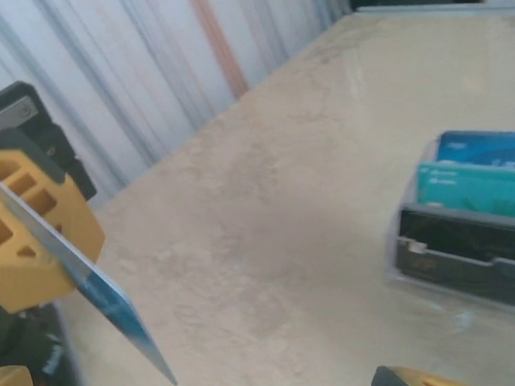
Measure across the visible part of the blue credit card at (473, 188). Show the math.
Physical size ~ 3.4 cm
Opposite edges: (472, 210), (476, 165)
Size in pixels = sqrt((476 - 472)**2 + (210 - 165)**2) = 45 px
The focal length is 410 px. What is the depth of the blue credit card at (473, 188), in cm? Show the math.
Distance = focal length * physical size / size in pixels = 410 * 3.4 / 45 = 31.0 cm
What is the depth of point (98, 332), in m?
0.50
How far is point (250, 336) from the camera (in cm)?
38.8
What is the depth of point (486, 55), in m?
0.49
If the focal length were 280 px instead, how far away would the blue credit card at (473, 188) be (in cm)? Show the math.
Distance = focal length * physical size / size in pixels = 280 * 3.4 / 45 = 21.2 cm
